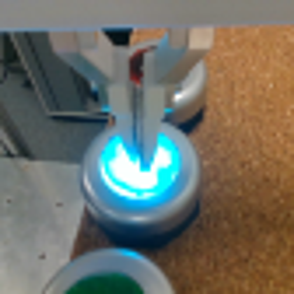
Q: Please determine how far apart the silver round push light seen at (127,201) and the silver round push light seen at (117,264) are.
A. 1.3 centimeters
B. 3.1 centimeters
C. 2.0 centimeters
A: B.
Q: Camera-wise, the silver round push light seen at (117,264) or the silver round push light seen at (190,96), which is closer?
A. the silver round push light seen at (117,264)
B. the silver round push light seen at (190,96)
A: A.
